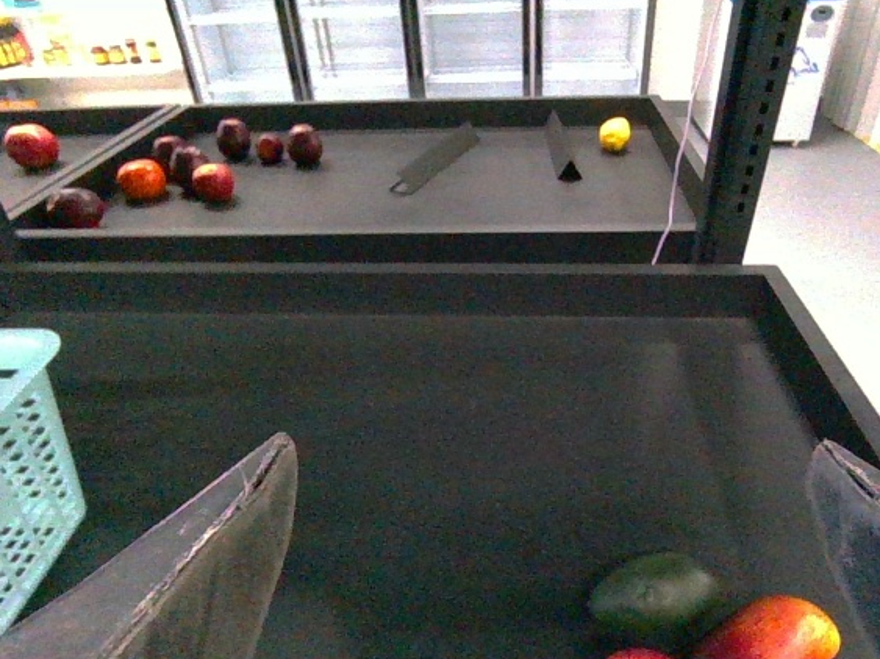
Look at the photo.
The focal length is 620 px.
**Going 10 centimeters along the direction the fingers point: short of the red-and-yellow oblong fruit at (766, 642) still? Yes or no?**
yes

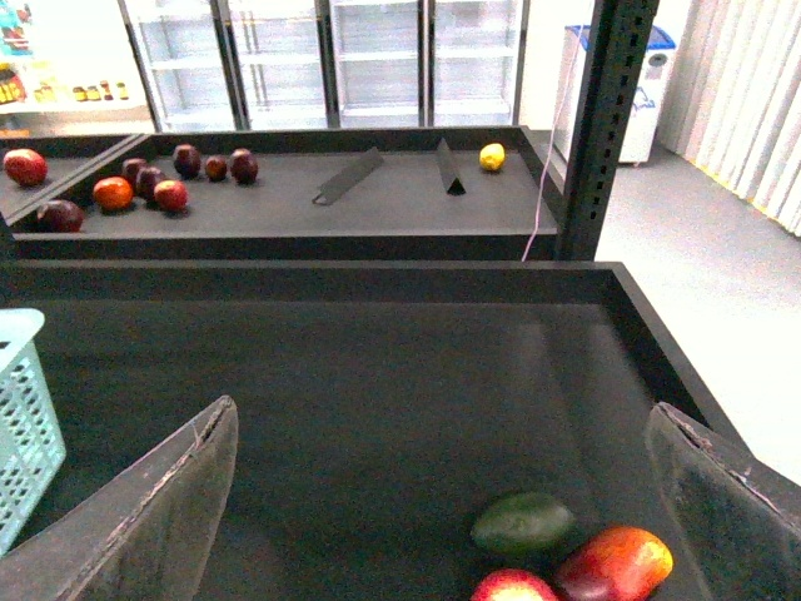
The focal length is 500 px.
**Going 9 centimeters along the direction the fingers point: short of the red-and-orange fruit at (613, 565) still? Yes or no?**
yes

